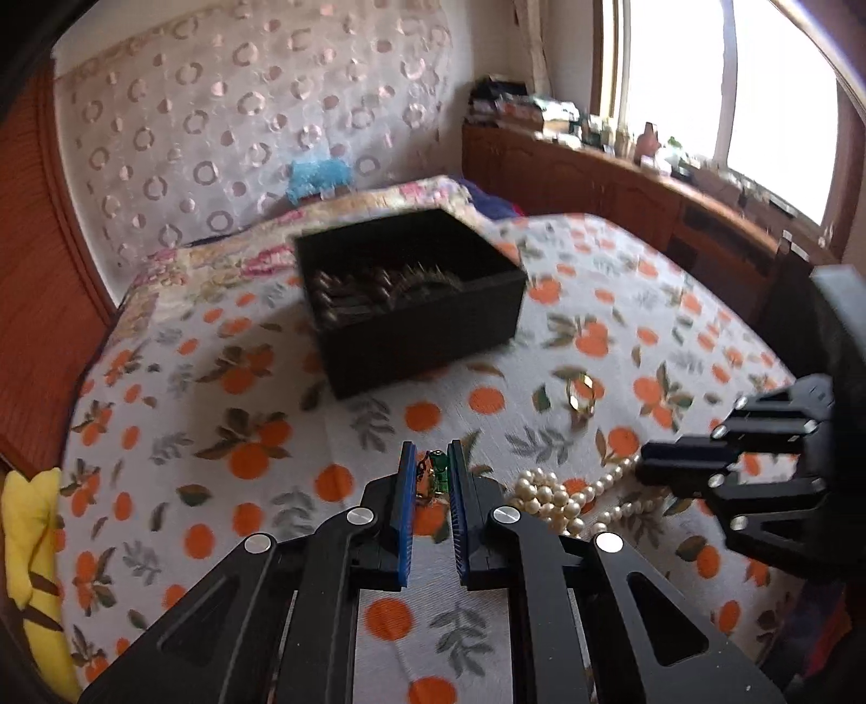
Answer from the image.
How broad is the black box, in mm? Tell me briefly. Around 137 millimetres, I'd say.
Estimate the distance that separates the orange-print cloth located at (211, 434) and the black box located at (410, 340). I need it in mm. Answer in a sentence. The distance is about 140 millimetres.
